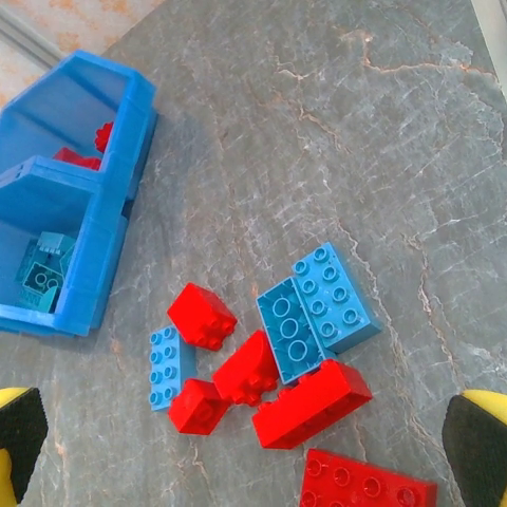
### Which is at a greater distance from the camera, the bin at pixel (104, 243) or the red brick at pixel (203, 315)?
The bin.

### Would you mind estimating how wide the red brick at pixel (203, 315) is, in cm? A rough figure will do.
Around 5 centimetres, I'd say.

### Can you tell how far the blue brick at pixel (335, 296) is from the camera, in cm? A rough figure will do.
Roughly 25 centimetres.

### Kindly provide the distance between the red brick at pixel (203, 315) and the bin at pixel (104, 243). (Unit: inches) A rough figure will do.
approx 7 inches

